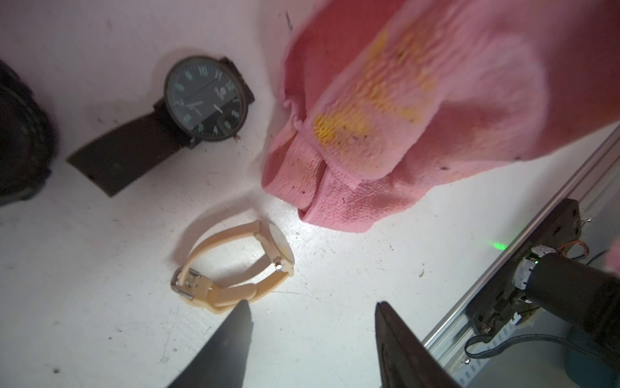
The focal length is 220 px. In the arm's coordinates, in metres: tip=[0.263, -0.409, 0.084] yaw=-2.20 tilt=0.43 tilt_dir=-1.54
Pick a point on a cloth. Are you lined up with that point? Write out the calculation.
Cloth: pixel (494, 92)
Spot straight below the gripper: (289, 267)
Gap right in the picture ~ 0.055 m
Gap up in the picture ~ 0.084 m
Picture right, in the arm's axes = (cos(yaw), sin(yaw)) = (cos(-2.20), sin(-2.20)) = (-0.589, -0.808)
Picture up, in the arm's axes = (-sin(yaw), cos(yaw)) = (0.808, -0.589)
Move = gap right * picture right + gap up * picture up = 0.055 * (-0.589, -0.808) + 0.084 * (0.808, -0.589) = (0.035, -0.094) m
Goal = tip + move = (0.263, -0.409) + (0.035, -0.094) = (0.298, -0.503) m
Distance to move = sqrt(0.035**2 + (-0.094)**2) = 0.100 m
Lined up (within 0.02 m)? 0.100 >= 0.02, so no
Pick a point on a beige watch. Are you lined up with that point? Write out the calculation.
Beige watch: pixel (199, 290)
Spot straight below the gripper: (289, 267)
Gap right in the picture ~ -0.052 m
Gap up in the picture ~ -0.013 m
Picture right, in the arm's axes = (cos(yaw), sin(yaw)) = (cos(-2.20), sin(-2.20)) = (-0.589, -0.808)
Picture up, in the arm's axes = (-sin(yaw), cos(yaw)) = (0.808, -0.589)
Move = gap right * picture right + gap up * picture up = -0.052 * (-0.589, -0.808) + (-0.013) * (0.808, -0.589) = (0.020, 0.050) m
Goal = tip + move = (0.263, -0.409) + (0.020, 0.050) = (0.283, -0.359) m
Distance to move = sqrt(0.020**2 + 0.050**2) = 0.054 m
Lined up (within 0.02 m)? 0.054 >= 0.02, so no
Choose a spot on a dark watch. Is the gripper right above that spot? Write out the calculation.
Dark watch: pixel (201, 111)
Spot straight below the gripper: (289, 267)
Gap right in the picture ~ -0.042 m
Gap up in the picture ~ 0.085 m
Picture right, in the arm's axes = (cos(yaw), sin(yaw)) = (cos(-2.20), sin(-2.20)) = (-0.589, -0.808)
Picture up, in the arm's axes = (-sin(yaw), cos(yaw)) = (0.808, -0.589)
Move = gap right * picture right + gap up * picture up = -0.042 * (-0.589, -0.808) + 0.085 * (0.808, -0.589) = (0.093, -0.016) m
Goal = tip + move = (0.263, -0.409) + (0.093, -0.016) = (0.356, -0.425) m
Distance to move = sqrt(0.093**2 + (-0.016)**2) = 0.094 m
Lined up (within 0.02 m)? 0.094 >= 0.02, so no
